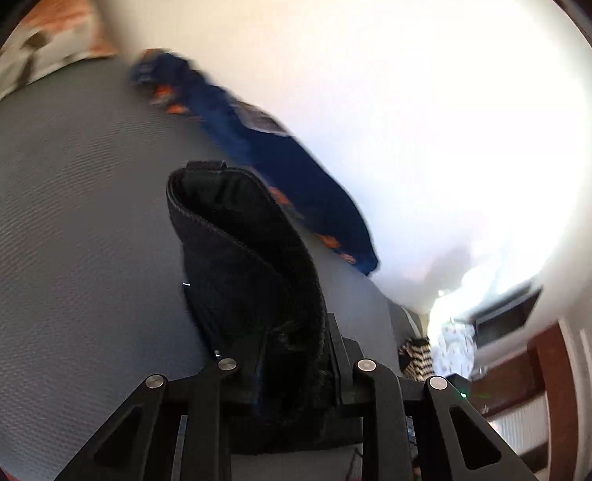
Query: Which would the camera see as farther away: the point at (x=292, y=158) or the point at (x=179, y=104)? Use a full sentence.
Result: Of the point at (x=292, y=158) and the point at (x=179, y=104), the more distant from the viewpoint is the point at (x=292, y=158).
Query: Checking: how far is the point at (x=387, y=135) from my camera right now in cm? Use a full sentence.
Result: Looking through the camera, the point at (x=387, y=135) is about 50.4 centimeters away.
Query: Where along the depth axis is the point at (x=321, y=161), counting from the camera in cm? Use a full sentence.
Result: Looking through the camera, the point at (x=321, y=161) is about 55.3 centimeters away.
Query: For this image, is the point at (x=166, y=162) less than 20 centimeters away from the camera?
Result: No
Query: In three-dimensional space, how far apart are the point at (x=321, y=161) and the point at (x=299, y=183) in cm? Reply in plain English.
Result: Straight-line distance, the point at (x=321, y=161) to the point at (x=299, y=183): 10.6 centimeters.
Query: How far does the camera sit from the point at (x=422, y=292) in cm? Use a full sentence.
Result: In camera coordinates, the point at (x=422, y=292) has a depth of 99.1 centimeters.
Query: How far does the point at (x=299, y=183) lie from the point of view of this shot in cm? Use a full sentence.
Result: Measured from the camera, the point at (x=299, y=183) is 49.2 centimeters away.
